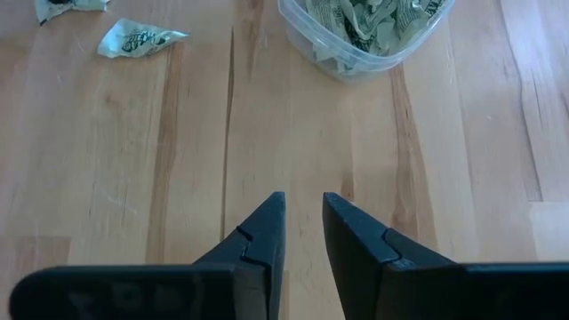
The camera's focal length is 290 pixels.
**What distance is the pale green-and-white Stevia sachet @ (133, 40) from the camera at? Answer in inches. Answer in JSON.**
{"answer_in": 7.7}

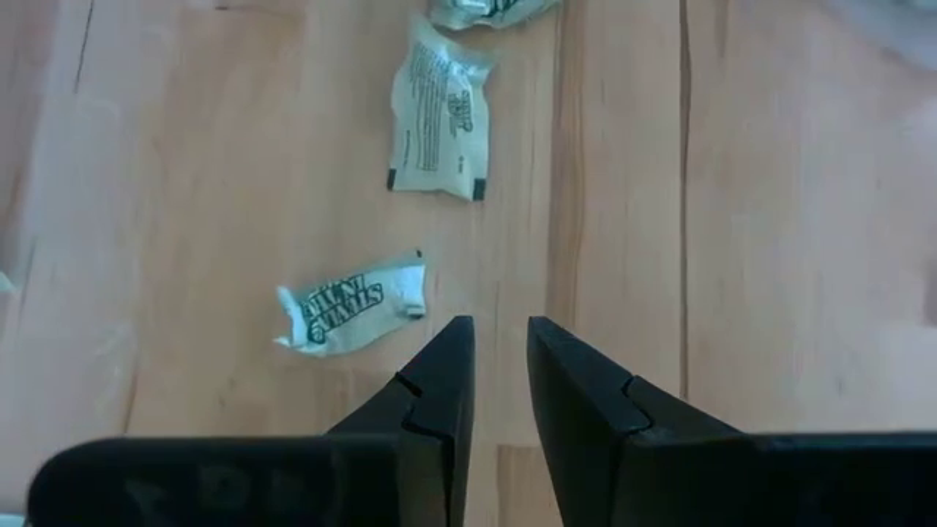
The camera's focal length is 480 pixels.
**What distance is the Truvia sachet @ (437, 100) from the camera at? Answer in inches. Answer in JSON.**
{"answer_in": 5.9}

